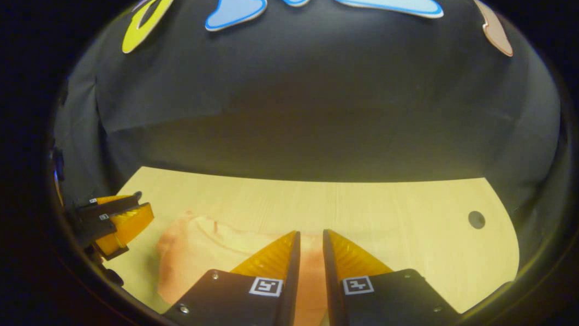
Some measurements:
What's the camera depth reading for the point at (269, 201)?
15.1 inches
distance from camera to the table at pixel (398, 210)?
11.7 inches
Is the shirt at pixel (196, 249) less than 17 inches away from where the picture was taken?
yes
